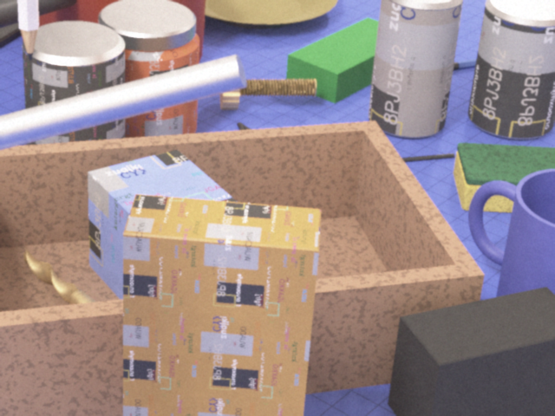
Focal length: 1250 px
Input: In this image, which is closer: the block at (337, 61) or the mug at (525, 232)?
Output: mug
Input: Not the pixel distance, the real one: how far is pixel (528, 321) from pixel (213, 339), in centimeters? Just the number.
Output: 20.8
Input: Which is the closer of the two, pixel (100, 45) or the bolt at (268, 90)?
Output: pixel (100, 45)
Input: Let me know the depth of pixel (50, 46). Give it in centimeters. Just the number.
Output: 89.6
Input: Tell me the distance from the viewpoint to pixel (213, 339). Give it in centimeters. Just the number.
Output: 60.8
